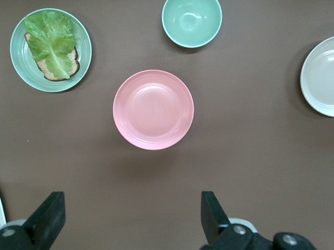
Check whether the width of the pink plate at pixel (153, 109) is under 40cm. Yes.
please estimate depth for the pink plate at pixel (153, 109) 58.2cm from the camera.
